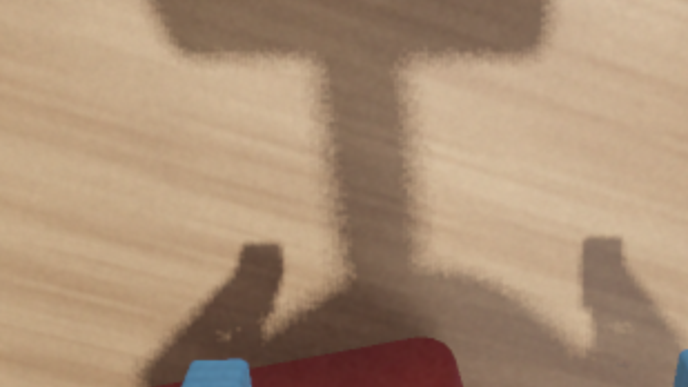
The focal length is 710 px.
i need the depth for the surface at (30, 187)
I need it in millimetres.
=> Approximately 173 mm
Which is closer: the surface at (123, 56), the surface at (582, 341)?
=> The surface at (123, 56)
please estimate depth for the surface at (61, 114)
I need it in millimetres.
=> Approximately 163 mm
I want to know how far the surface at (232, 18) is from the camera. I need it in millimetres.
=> Approximately 150 mm
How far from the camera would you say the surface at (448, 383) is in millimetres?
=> Approximately 174 mm
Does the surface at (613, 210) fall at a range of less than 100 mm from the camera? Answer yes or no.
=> No
